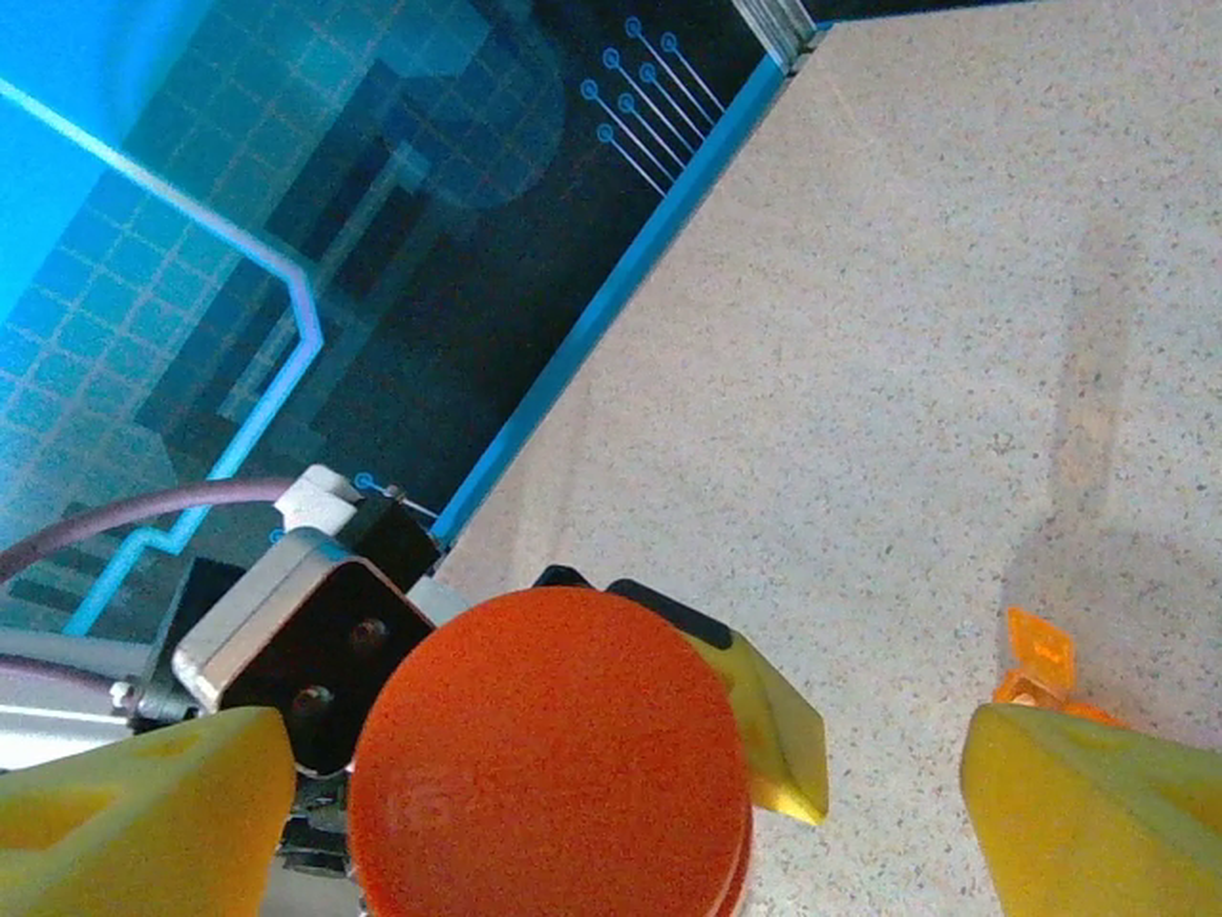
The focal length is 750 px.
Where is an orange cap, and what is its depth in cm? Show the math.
Pixel: (554, 768)
Edge pixels: (358, 752), (741, 752)
Span in pixels = 741 - 358 = 383 px
Physical span ≈ 4.7 cm
Depth = focal length * physical span / span in pixels = 750 * 4.7 / 383 = 9.2 cm
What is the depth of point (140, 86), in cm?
56.2
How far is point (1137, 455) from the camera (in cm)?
36.4
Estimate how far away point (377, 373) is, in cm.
73.3
